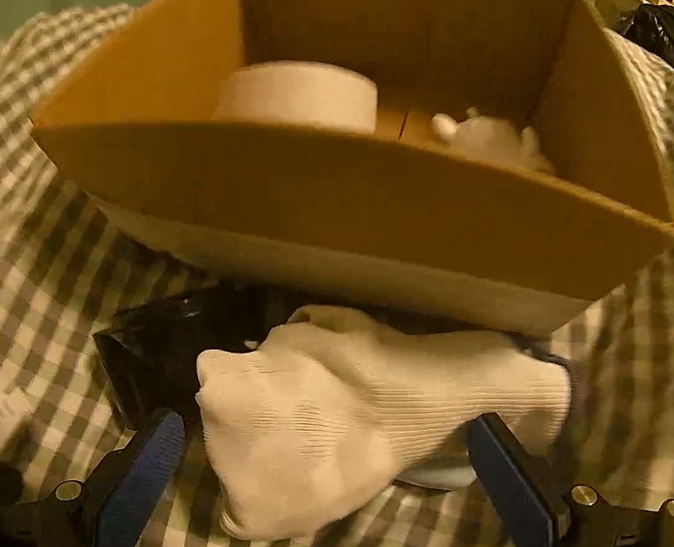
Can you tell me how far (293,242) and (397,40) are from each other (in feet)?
0.624

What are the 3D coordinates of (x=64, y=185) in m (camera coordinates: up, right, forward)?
(0.054, -0.153, 0.172)

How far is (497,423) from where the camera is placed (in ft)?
0.320

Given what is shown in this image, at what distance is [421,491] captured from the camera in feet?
0.473

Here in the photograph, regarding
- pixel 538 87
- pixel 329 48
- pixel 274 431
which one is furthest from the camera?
pixel 329 48

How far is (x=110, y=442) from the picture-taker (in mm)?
136

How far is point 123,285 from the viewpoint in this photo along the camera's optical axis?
0.595ft

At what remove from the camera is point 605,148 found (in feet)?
0.397

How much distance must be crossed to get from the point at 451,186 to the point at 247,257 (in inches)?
3.27

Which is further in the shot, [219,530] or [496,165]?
[219,530]

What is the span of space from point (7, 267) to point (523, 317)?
0.235m

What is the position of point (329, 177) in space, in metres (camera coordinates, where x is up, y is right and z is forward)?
(0.024, -0.002, 0.093)

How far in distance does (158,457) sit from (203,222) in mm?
79

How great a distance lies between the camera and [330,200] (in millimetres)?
101

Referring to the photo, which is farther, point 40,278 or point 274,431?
point 40,278

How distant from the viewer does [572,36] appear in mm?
162

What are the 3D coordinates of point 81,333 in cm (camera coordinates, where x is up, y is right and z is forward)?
(-2.7, -12.7, 15.6)

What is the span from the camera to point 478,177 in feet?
0.262

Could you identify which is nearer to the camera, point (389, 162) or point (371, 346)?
point (389, 162)

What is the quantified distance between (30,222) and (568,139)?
0.286 meters

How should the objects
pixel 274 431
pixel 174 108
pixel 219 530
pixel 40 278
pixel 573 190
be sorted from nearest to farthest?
1. pixel 573 190
2. pixel 274 431
3. pixel 219 530
4. pixel 40 278
5. pixel 174 108

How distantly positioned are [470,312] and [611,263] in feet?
0.192

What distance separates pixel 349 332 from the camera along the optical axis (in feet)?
0.406
